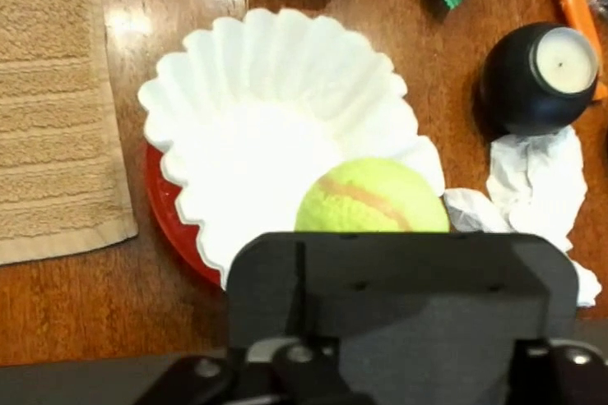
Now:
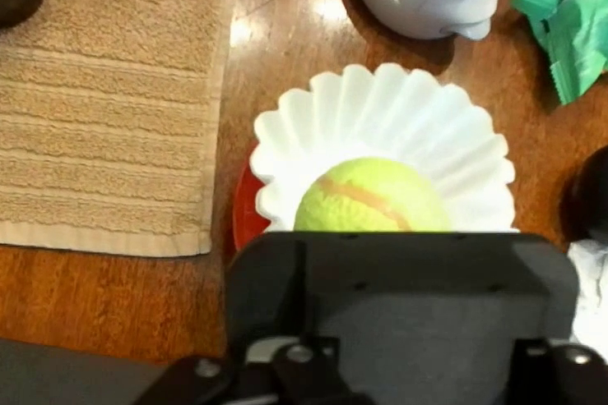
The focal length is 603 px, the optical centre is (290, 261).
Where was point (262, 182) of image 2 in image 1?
[161, 150]
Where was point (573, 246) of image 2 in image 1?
[494, 145]
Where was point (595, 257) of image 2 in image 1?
[517, 150]
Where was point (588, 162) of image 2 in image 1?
[488, 59]
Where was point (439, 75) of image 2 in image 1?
[322, 9]
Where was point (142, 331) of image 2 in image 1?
[89, 329]
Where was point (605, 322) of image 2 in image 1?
[540, 210]
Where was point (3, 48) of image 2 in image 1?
out of view
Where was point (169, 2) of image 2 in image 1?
out of view
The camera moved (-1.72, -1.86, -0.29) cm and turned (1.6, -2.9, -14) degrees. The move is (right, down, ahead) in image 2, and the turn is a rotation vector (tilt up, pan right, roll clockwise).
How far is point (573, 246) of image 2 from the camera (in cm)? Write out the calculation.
Same point in image 1: (494, 145)
Lens distortion: small
Corrected for the turn = (494, 145) rotated by (-1.6, 2.9, 14) degrees = (548, 217)
Disparity in y = 217 - 246 = -29 px
Pixels from centre = 217 - 261 = -44 px
Depth = (focal length * move down - pixels from centre * move ahead) / disparity = (603 * (-1.86) - (-44) * (-0.29)) / (-29) = (-1121.58 - 12.76) / (-29) = -1134.34 / (-29) = 39.1 cm
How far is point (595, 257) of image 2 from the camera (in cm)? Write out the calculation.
Same point in image 1: (517, 150)
Lens distortion: small
Corrected for the turn = (517, 150) rotated by (-1.6, 2.9, 14) degrees = (570, 228)
Disparity in y = 228 - 257 = -29 px
Pixels from centre = 228 - 261 = -33 px
Depth = (focal length * move down - pixels from centre * move ahead) / disparity = (603 * (-1.86) - (-33) * (-0.29)) / (-29) = (-1121.58 - 9.57) / (-29) = -1131.15 / (-29) = 39.0 cm
